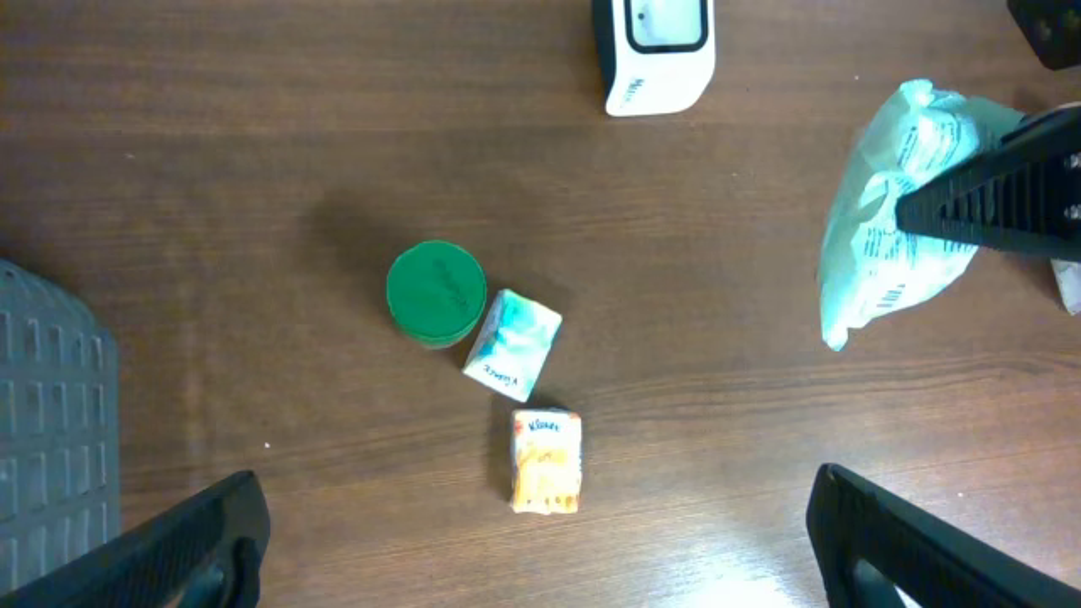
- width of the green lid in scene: 66 millimetres
